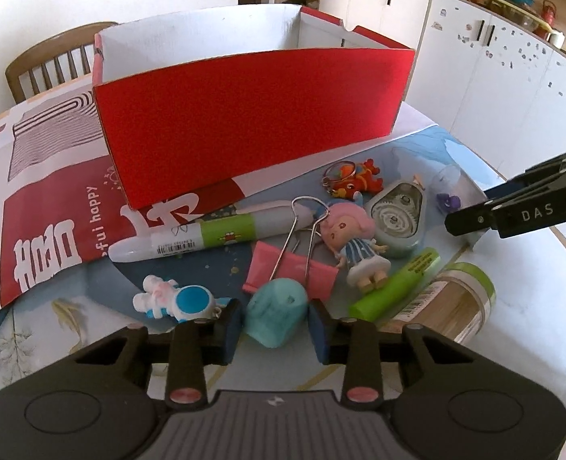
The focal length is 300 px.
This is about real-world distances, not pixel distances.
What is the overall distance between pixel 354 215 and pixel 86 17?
117.2 cm

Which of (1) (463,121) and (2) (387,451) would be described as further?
(1) (463,121)

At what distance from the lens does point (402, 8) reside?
1482 mm

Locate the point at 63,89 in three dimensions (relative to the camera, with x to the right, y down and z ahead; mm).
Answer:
(-368, -240, 369)

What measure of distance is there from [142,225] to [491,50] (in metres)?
1.92

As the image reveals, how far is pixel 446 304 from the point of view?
13.8 cm

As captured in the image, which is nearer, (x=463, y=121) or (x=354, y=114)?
(x=354, y=114)

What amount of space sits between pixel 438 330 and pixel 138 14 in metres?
1.26

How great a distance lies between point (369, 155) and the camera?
0.942 ft

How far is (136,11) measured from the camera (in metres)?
0.81

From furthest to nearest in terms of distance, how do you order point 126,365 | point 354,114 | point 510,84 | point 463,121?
point 463,121, point 510,84, point 354,114, point 126,365

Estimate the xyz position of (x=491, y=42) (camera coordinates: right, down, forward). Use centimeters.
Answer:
(118.8, -106.6, 115.1)

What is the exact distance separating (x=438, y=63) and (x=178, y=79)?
1.97 meters

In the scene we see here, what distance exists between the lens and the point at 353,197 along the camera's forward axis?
23.6 cm

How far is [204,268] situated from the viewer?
189 mm

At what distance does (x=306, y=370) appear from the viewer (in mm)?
152

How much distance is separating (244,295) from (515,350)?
0.20 meters

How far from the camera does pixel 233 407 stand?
0.181ft

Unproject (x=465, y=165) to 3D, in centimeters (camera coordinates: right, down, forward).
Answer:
(21.4, -7.6, 30.3)

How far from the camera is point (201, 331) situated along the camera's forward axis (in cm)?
9.8

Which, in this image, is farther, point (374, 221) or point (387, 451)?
point (374, 221)

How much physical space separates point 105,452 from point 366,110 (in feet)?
0.97

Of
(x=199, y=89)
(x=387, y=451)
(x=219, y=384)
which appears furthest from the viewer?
(x=199, y=89)
